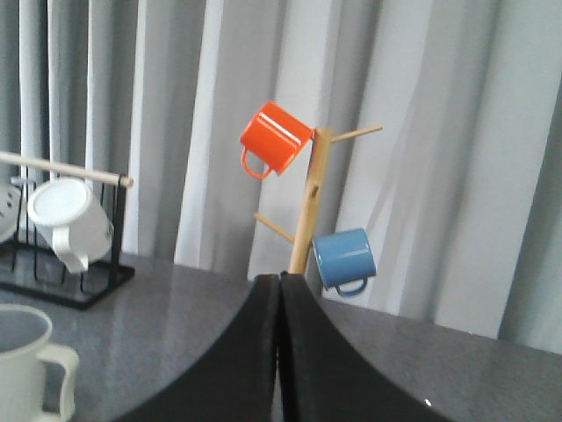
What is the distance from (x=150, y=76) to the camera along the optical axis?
2.383 ft

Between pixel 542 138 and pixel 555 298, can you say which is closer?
pixel 542 138

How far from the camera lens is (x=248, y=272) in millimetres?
758

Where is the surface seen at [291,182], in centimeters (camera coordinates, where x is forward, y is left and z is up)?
(70.3, -2.1, 3.0)

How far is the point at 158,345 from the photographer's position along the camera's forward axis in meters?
0.532

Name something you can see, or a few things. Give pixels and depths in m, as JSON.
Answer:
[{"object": "cup", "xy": [25, 368], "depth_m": 0.335}]

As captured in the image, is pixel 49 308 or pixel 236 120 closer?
pixel 49 308

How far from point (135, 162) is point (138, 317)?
11.41 inches

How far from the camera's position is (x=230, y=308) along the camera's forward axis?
64.7cm

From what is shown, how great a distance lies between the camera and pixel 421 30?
0.603m

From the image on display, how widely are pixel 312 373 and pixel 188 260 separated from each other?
724 mm

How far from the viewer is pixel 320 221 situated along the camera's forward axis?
722 millimetres

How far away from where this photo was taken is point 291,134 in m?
0.506

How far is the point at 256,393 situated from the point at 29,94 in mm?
889

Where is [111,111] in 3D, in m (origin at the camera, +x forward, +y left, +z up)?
(0.784, 0.301, 0.161)

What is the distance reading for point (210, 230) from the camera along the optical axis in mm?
753

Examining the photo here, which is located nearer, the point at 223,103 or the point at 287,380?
the point at 287,380

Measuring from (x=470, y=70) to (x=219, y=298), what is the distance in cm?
50.1
